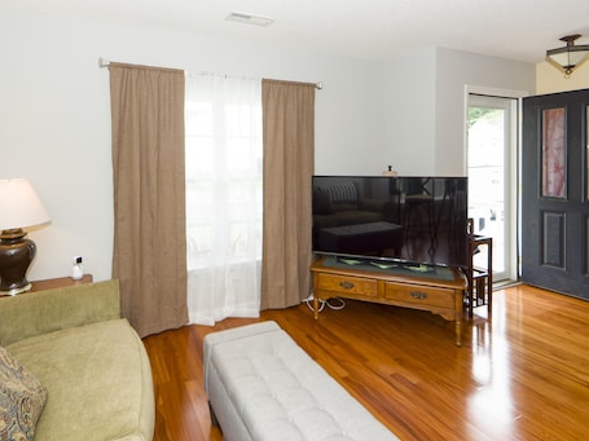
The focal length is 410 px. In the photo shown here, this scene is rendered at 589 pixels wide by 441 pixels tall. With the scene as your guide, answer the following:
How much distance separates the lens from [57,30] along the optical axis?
2.93m

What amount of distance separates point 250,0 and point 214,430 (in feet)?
8.60

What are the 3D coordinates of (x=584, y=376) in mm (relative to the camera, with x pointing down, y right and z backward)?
(981, 1802, -2612)

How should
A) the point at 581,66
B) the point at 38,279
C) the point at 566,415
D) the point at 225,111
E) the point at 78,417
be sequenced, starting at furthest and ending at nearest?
the point at 581,66 > the point at 225,111 > the point at 38,279 > the point at 566,415 > the point at 78,417

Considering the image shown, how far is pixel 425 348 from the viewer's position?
3042 mm

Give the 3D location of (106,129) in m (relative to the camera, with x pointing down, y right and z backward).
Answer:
(-0.68, -1.43, -3.11)

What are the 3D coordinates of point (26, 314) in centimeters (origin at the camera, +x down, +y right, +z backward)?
(51, -144, -213)

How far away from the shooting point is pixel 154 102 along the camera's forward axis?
3189mm

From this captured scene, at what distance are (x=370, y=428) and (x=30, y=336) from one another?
1.82 meters

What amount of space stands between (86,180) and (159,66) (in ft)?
3.48

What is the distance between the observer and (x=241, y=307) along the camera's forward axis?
145 inches

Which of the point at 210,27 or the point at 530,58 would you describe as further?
the point at 530,58

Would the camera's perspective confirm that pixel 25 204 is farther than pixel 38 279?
No

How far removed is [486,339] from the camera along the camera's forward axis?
3203 mm

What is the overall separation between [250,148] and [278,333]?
6.21 ft

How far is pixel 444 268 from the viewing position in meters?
3.50

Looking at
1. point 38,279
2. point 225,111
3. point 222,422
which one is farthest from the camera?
point 225,111

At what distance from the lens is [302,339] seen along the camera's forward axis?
3.21 meters

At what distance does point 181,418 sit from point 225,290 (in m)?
1.54

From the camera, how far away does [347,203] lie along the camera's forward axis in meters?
3.70

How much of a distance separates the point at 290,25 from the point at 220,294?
2262mm

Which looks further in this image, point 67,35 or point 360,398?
point 67,35

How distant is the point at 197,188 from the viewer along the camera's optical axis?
3429mm
